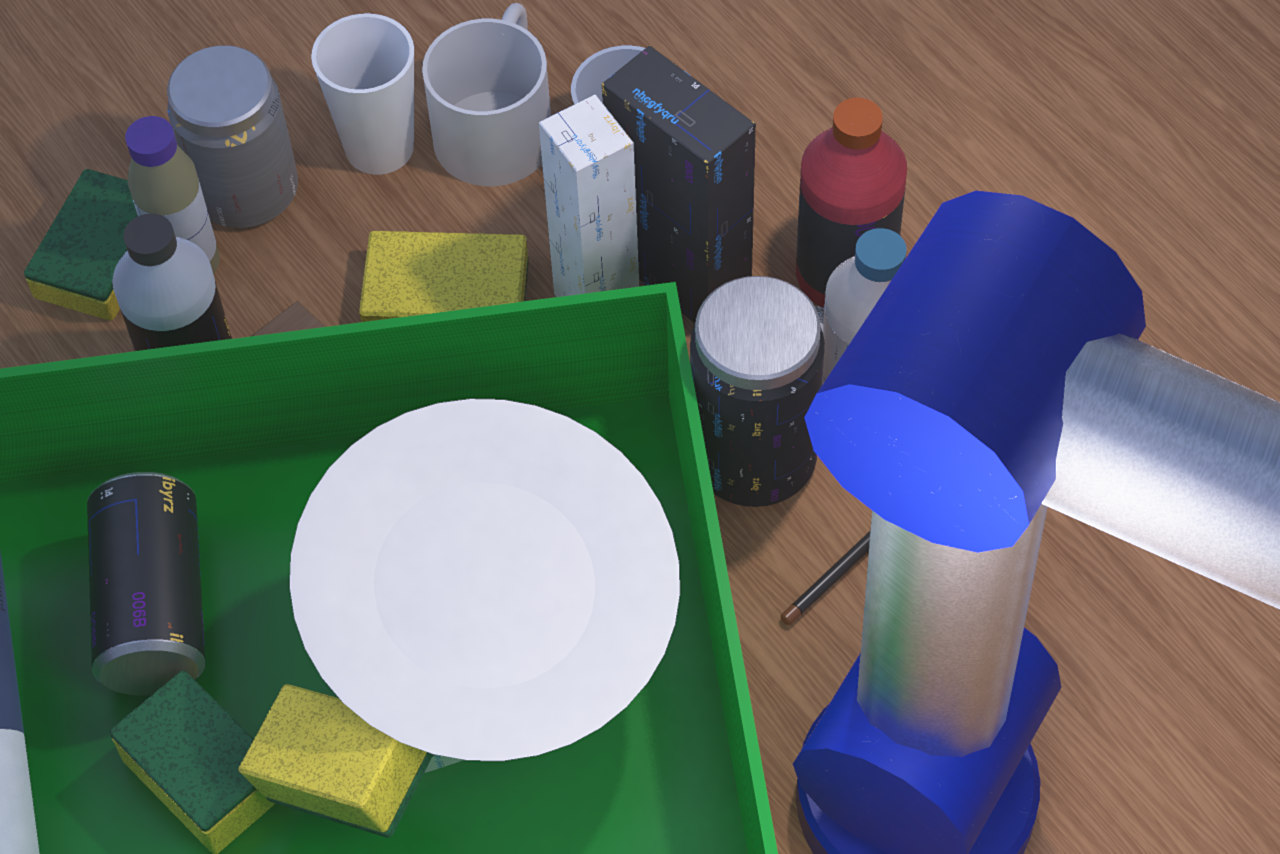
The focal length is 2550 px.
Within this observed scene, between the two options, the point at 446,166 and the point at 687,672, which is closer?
the point at 687,672

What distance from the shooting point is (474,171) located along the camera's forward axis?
5.654 feet

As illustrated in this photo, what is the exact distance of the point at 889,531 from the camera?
3.861ft

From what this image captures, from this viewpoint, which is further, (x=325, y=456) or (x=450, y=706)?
(x=325, y=456)

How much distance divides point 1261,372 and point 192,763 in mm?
717

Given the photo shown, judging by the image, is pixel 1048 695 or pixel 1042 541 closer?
pixel 1048 695

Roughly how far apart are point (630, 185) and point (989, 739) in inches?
16.52

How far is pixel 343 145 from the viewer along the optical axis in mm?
1732

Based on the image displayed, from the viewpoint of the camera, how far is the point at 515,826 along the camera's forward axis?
4.879 feet

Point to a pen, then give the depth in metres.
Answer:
[826,580], 1.561 metres

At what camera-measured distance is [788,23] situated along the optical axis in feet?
5.921

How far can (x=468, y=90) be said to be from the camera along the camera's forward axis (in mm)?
1766

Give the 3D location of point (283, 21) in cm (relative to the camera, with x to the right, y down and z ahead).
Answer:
(-25.4, -28.9, 181.7)

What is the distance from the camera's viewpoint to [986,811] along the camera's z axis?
1.368 meters

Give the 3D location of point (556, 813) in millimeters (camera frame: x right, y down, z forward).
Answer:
(-49, 226, 1491)

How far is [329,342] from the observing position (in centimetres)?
153.6

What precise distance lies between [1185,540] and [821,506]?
539 mm

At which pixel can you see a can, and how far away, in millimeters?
(144, 582), 1503 millimeters

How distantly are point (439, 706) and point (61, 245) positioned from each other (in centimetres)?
46.3
